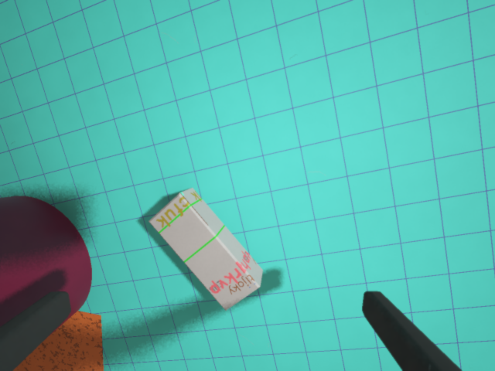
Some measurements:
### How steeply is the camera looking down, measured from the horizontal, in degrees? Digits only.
78

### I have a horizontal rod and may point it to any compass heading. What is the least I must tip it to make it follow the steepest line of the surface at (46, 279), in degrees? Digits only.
87

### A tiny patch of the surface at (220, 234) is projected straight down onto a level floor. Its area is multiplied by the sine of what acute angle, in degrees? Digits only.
1

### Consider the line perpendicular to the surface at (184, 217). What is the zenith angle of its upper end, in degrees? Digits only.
0

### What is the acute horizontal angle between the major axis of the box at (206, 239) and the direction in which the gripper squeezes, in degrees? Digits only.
49

